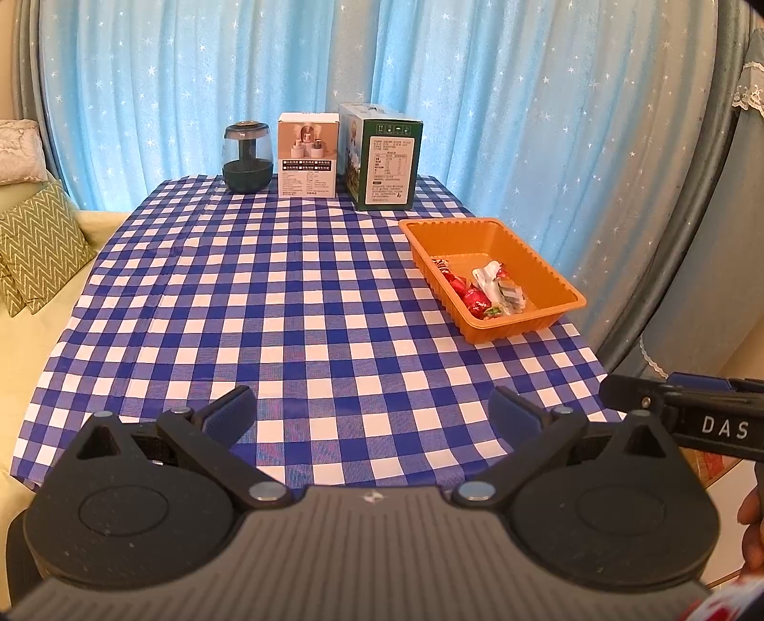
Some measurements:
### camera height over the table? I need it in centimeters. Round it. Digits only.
32

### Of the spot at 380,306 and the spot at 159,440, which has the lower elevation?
spot at 380,306

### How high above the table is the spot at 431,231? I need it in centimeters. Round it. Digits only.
5

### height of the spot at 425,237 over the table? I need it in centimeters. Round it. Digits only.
4

